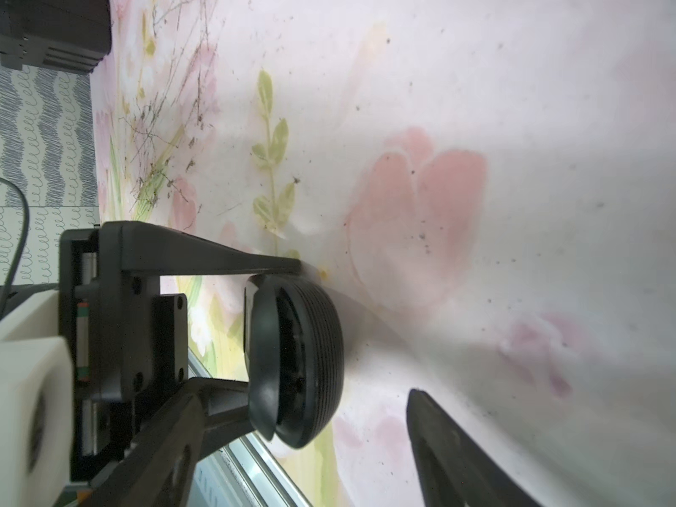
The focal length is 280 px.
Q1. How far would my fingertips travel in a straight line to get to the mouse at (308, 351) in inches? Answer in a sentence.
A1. The fingertips are 0.7 inches from the mouse at (308, 351).

